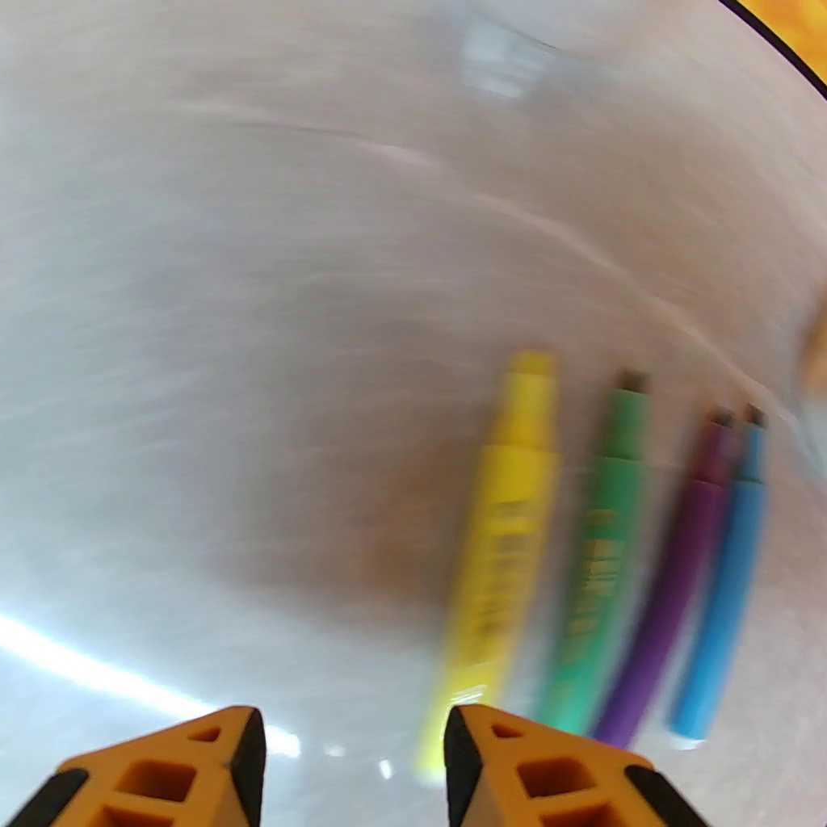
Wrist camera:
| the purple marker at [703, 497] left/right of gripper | Right. |
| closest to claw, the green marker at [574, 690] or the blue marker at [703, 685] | The green marker. |
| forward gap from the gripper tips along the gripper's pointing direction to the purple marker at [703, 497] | 5.7 cm. |
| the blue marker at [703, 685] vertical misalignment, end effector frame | 4.9 cm down. |
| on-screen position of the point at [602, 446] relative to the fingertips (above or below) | Above. |
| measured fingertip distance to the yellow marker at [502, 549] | 6.3 cm. |
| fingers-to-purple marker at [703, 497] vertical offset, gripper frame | 0.7 cm up. |
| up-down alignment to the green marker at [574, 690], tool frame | 3.8 cm down. |
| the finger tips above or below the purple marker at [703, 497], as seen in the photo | Below. |
